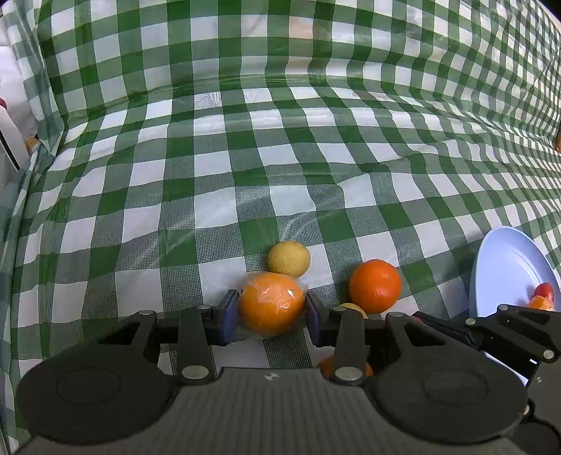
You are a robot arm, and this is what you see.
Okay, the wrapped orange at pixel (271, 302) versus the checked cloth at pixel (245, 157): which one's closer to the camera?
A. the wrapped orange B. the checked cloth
A.

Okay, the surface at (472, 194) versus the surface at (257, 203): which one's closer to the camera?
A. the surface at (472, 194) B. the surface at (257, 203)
B.

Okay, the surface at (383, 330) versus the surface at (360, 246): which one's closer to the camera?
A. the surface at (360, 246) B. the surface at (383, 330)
B.

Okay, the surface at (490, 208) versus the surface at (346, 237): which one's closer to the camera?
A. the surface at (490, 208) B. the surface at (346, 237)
B.

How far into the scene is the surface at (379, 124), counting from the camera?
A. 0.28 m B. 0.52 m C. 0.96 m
A.

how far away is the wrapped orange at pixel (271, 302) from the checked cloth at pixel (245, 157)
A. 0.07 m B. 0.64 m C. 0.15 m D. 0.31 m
C.

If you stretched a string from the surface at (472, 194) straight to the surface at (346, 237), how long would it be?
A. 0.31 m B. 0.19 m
B.

